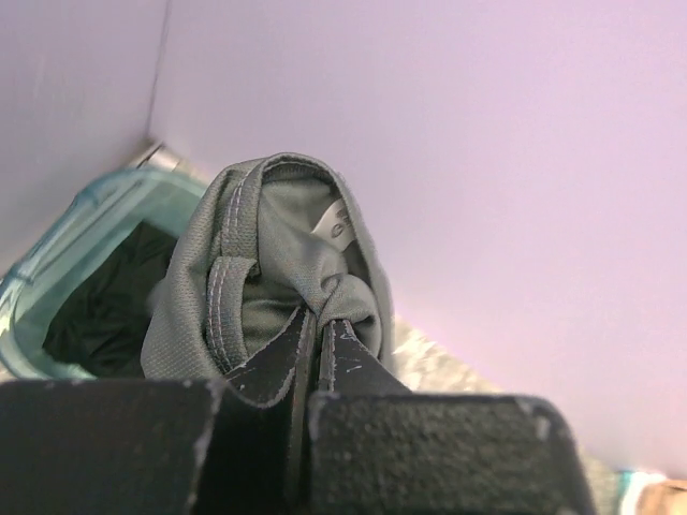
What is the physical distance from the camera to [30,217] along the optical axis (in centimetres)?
42.2

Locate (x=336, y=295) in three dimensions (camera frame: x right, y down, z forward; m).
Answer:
(-0.002, 0.011, 0.132)

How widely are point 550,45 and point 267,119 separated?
11.07 inches

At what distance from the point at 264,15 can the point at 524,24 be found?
0.216 meters

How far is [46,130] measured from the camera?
0.363 meters

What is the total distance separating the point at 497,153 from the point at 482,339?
0.307 m

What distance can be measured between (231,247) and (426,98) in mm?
282

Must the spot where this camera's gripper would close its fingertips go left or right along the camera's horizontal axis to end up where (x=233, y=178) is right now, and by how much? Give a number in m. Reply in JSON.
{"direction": "left", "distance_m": 0.032}

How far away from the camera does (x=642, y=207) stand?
34.8 cm

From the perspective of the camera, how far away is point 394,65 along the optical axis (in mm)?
351

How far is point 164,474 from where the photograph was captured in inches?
1.15

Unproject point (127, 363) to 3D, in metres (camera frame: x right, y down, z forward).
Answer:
(-0.220, 0.105, 0.426)

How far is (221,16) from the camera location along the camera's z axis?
386mm

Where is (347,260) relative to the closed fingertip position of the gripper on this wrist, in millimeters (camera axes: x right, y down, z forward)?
(8, -18, 3)

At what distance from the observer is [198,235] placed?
138 mm

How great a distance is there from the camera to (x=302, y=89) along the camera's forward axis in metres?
0.409

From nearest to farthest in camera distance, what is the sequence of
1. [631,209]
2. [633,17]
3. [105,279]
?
[633,17], [631,209], [105,279]

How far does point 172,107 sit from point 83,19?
19.2 cm

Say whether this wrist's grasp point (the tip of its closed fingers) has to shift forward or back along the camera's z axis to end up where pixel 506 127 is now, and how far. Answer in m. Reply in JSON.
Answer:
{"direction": "forward", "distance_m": 0.199}

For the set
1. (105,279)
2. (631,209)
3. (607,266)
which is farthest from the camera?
(105,279)

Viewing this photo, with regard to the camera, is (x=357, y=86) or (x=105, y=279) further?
(x=105, y=279)

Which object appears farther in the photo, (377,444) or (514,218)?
(514,218)

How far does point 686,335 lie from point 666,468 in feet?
1.155

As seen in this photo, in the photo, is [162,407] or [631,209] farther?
[631,209]

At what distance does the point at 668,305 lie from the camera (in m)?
0.410

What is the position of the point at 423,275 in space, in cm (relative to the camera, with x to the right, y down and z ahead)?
(10.5, 1.9, 54.0)

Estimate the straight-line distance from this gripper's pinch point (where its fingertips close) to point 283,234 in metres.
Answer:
0.031
